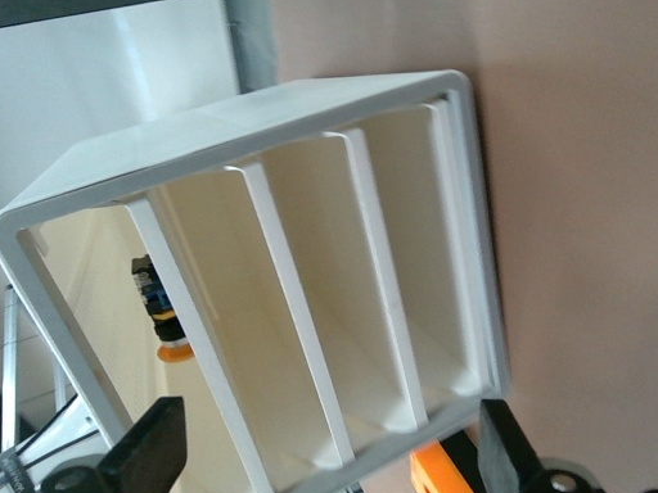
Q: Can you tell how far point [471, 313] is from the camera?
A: 0.395 meters
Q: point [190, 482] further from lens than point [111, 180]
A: yes
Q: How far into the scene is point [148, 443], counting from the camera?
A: 0.128 meters
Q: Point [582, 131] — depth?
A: 0.258 meters
